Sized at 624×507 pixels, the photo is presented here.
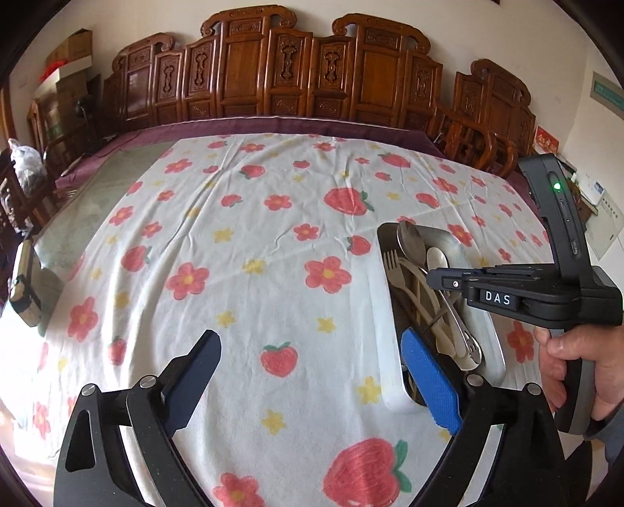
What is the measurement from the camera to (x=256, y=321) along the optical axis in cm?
24.1

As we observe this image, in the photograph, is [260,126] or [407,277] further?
[260,126]

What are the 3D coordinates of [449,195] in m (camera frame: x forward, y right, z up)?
(0.447, 0.300, 0.154)

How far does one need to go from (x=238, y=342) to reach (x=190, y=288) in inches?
3.69

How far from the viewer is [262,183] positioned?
0.404 m

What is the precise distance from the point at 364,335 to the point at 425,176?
433 millimetres

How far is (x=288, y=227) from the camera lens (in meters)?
0.334

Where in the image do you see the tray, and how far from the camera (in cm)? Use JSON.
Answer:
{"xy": [384, 339], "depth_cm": 20.7}

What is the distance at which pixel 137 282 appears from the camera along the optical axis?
0.254 meters

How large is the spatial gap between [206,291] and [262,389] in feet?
0.421

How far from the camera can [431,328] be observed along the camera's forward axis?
23.7 cm

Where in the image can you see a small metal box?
(25, 285)

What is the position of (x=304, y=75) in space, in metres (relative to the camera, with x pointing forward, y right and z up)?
(0.920, -0.036, 0.947)

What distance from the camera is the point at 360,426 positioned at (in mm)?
180

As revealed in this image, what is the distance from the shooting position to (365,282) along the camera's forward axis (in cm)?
28.4

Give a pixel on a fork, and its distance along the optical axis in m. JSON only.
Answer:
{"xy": [392, 261], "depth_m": 0.274}

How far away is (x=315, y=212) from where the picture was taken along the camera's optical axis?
0.361 m

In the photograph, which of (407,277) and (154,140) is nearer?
(407,277)

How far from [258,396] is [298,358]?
5.4 centimetres
